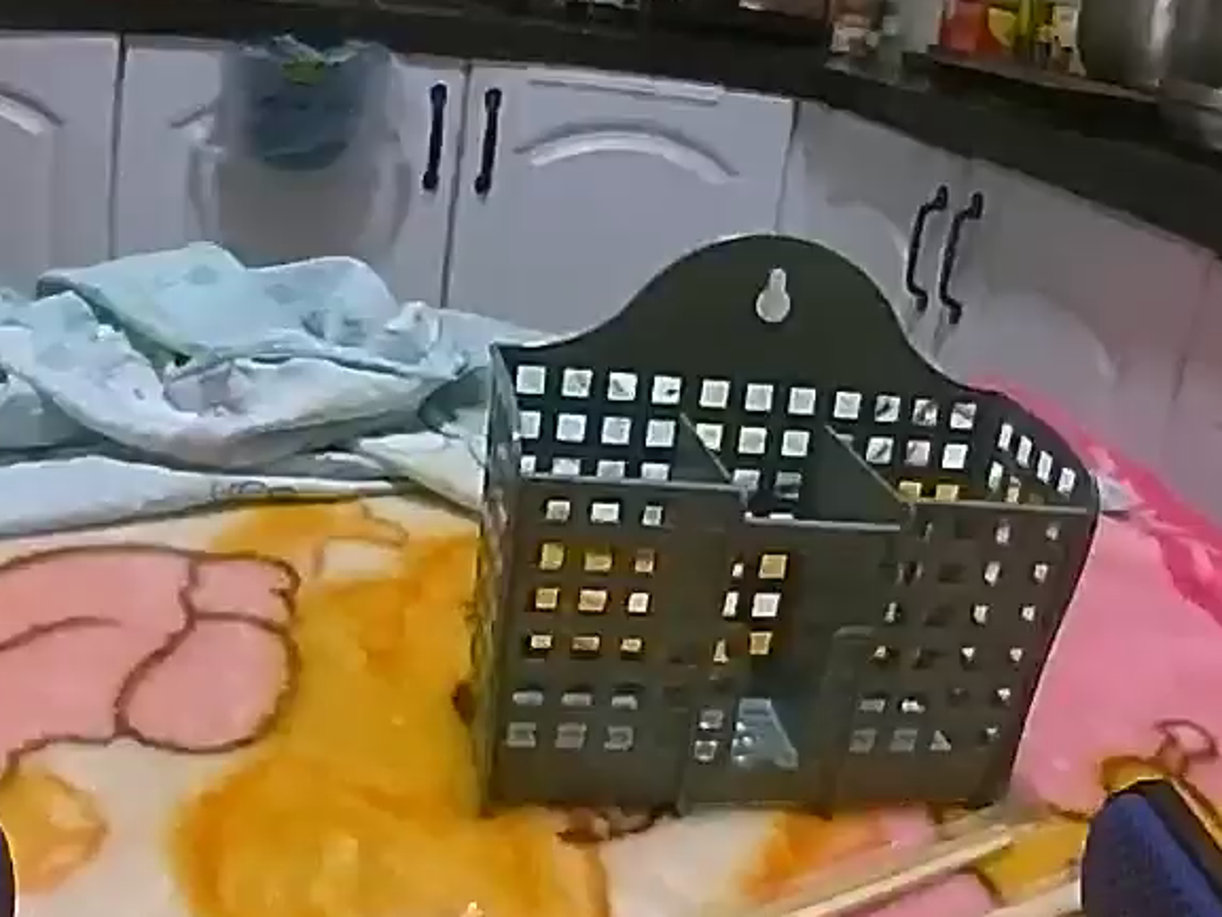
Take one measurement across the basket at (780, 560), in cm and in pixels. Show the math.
Physical span: about 17.6 cm
Edge pixels: (775, 803), (792, 240)
Span in the image = sqrt((792 - 775)^2 + (803 - 240)^2) = 563 px
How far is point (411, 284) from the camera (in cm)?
159.1
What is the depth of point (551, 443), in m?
0.411
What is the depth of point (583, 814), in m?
0.378
